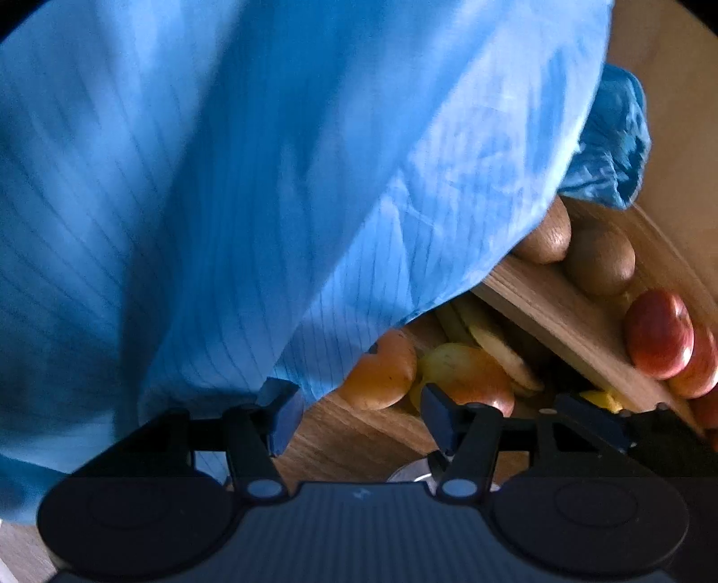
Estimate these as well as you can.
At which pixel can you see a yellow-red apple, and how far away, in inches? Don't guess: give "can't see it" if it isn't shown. [467, 377], 6.7 inches
